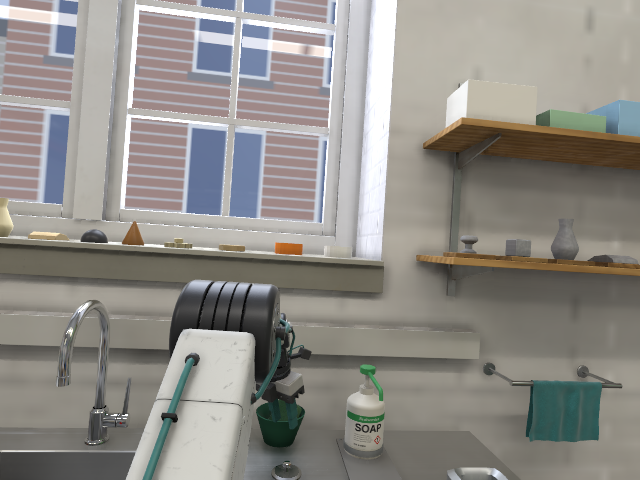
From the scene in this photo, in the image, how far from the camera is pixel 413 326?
1.198 m

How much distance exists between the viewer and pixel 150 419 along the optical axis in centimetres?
32.5

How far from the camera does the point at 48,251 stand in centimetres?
105.2

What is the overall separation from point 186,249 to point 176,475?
2.764 feet

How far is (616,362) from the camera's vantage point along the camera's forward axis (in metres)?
1.280

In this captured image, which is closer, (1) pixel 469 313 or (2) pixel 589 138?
(2) pixel 589 138

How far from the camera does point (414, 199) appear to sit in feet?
3.949

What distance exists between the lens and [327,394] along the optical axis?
1164 millimetres

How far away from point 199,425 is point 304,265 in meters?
0.818

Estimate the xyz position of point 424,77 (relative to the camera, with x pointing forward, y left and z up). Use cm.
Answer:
(121.2, -32.2, 50.1)

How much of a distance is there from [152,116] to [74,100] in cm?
27.6

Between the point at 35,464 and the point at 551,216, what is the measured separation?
1557mm

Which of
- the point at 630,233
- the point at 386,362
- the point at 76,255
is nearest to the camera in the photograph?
the point at 76,255

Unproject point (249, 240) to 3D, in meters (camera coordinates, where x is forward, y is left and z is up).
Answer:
(1.496, 0.268, -0.002)

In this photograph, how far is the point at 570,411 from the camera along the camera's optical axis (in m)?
1.103

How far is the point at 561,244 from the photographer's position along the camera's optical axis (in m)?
1.041

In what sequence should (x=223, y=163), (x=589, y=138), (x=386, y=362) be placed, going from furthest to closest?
(x=223, y=163) > (x=386, y=362) > (x=589, y=138)

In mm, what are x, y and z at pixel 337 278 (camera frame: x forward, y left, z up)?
(1146, -51, -112)

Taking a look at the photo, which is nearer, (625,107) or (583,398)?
(625,107)

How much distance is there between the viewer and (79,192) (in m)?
1.415

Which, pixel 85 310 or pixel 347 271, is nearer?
pixel 85 310

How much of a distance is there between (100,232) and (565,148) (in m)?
1.340

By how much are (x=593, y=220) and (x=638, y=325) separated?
379mm
